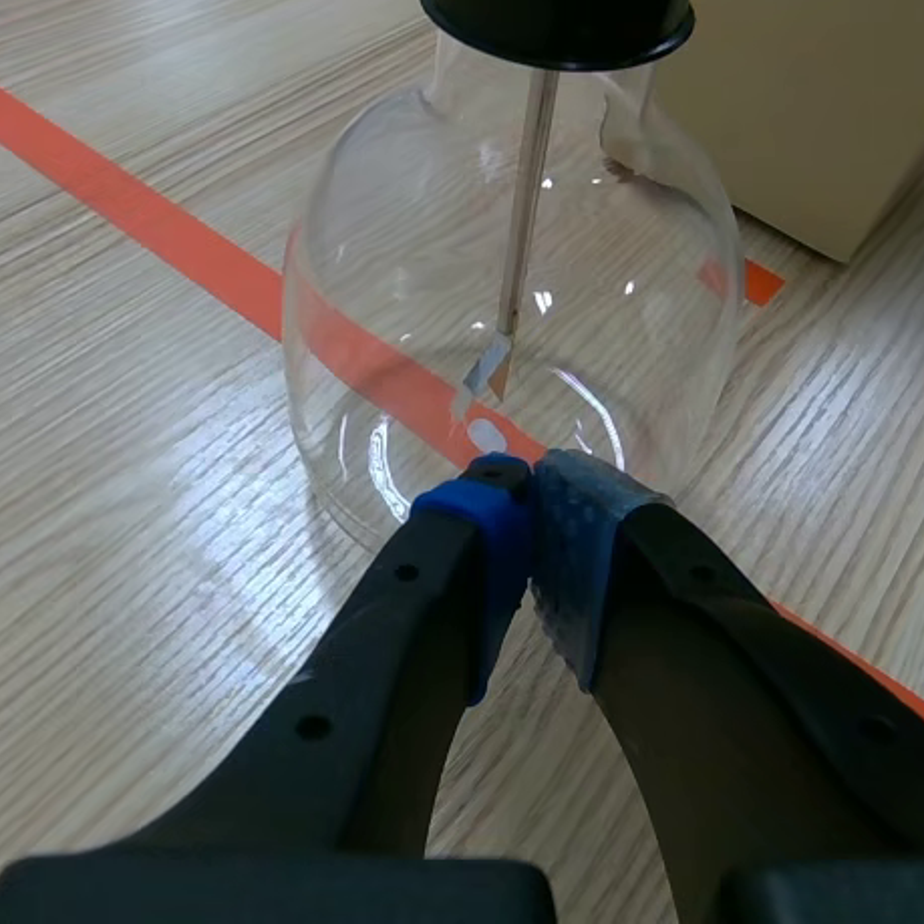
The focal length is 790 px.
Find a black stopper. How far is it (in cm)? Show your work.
Pixel: (546, 13)
Edges: (429, 14), (693, 14)
Apparent size = 693 − 429 = 264 px
Physical size ≈ 3.7 cm
Distance = focal length × physical size / apparent size = 790 × 3.7 / 264 = 11.1 cm
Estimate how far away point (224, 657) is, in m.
0.170
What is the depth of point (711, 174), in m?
0.148
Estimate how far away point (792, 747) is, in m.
0.067
